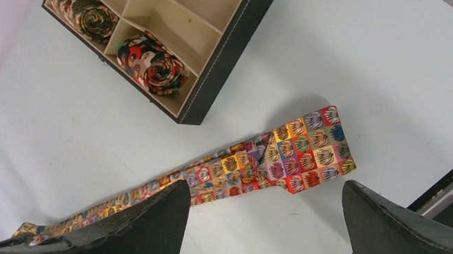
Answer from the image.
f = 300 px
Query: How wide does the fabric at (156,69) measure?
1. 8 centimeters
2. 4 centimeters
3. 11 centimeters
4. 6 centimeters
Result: 4
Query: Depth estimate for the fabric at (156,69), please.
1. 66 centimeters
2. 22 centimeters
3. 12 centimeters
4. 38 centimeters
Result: 4
